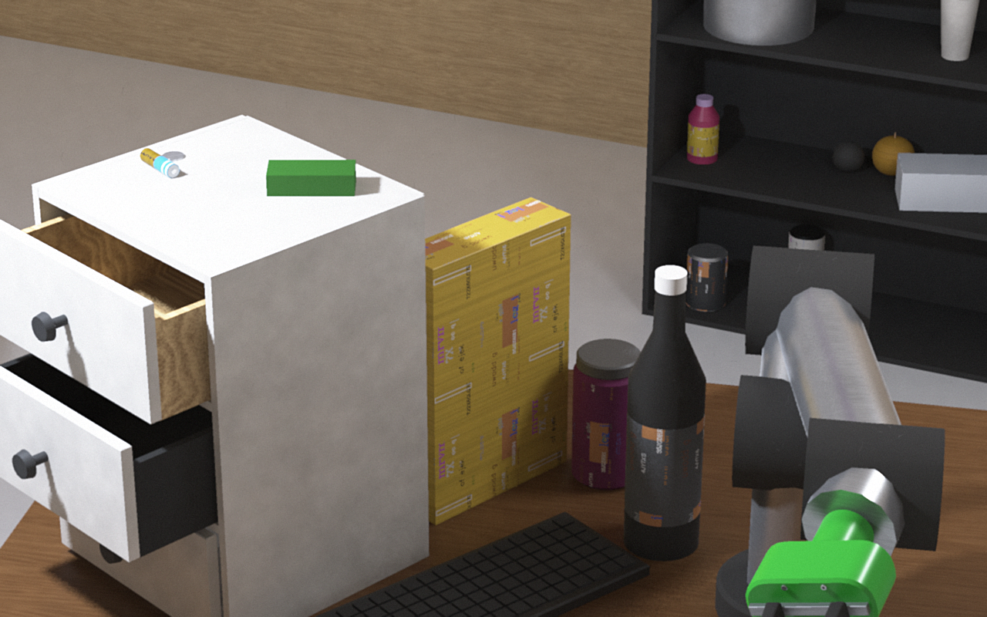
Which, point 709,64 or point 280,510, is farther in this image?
point 709,64

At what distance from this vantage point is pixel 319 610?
7.764 feet

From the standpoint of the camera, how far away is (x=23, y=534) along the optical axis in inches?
97.99

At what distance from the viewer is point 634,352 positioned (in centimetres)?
253.1

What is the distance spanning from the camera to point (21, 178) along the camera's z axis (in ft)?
16.77

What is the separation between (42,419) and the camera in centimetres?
222.2

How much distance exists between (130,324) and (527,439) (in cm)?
57.4

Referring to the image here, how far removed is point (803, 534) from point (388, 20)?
11.306 ft

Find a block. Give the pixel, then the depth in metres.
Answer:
(311, 178), 2.268 metres

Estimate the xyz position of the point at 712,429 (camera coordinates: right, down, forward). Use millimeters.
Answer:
(238, 132, 2683)

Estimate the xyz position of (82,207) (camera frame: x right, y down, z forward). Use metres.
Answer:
(-0.377, -0.093, 2.255)

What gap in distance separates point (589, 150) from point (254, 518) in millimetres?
3067

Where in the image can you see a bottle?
[665, 433]

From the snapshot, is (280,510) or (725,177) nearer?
(280,510)

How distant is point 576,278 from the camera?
4.70 meters

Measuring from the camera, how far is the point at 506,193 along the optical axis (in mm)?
5045

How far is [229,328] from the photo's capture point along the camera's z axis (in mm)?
2159

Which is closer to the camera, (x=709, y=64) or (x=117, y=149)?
(x=709, y=64)

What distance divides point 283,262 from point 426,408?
0.27 m
